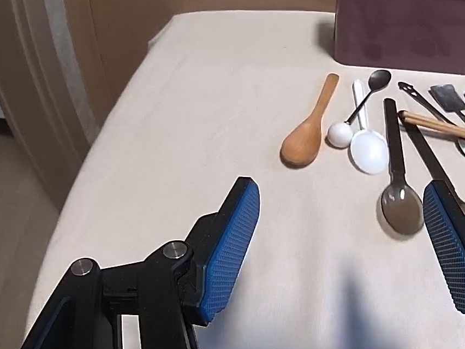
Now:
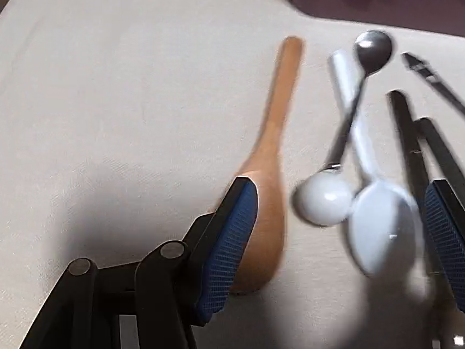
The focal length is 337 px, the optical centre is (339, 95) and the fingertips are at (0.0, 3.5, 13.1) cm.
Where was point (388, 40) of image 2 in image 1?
[388, 74]
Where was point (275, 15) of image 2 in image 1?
[323, 64]
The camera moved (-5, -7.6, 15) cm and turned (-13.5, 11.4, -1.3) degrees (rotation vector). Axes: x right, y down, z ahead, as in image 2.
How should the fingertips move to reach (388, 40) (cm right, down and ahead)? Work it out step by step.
In image 1: (388, 74)
Lens distortion: small
Corrected for the turn = (388, 74) rotated by (13.5, -11.4, 1.3) degrees = (322, -8)
Disparity in x = 322 − 388 = -66 px
Pixels from centre = 322 − 339 = -17 px
Depth = (focal length × move right − pixels from centre × move ahead) ÷ disparity = (337 × (-5) − (-17) × 15) ÷ (-66) = (-1685 − (-255)) ÷ (-66) = -1430 ÷ (-66) = 21.7 cm
Right of the camera = (x − centre x) × depth ÷ focal length = (388 − 339) × 21.7 ÷ 337 = 3.2 cm
Down from the camera = (y − centre y) × depth ÷ focal length = (40 − 95) × 21.7 ÷ 337 = -3.5 cm
From the fingertips = (right, down, depth) − fingertips = (3.2, -3.5, 21.7) − (0.0, 3.5, 13.1) = (3.2, -7.0, 8.6) cm
Between the fingers? no
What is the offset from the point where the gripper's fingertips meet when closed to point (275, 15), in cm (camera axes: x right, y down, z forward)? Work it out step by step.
In image 1: (323, 64)
Lens distortion: small
Corrected for the turn = (323, 64) rotated by (13.5, -11.4, 1.3) degrees = (253, -23)
Disparity in y = -23 − 15 = -38 px
Pixels from centre = -23 − 95 = -118 px
Depth = (focal length × move down − pixels from centre × move ahead) ÷ disparity = (337 × (-7.6) − (-118) × 15) ÷ (-38) = (-2561.2 − (-1770)) ÷ (-38) = -791.2 ÷ (-38) = 20.8 cm
Right of the camera ≈ -4.1 cm
Down from the camera ≈ -5.1 cm
From the fingertips = (right, down, depth) − fingertips = (-4.1, -5.1, 20.8) − (0.0, 3.5, 13.1) = (-4.1, -8.6, 7.7) cm
Between the fingers? no
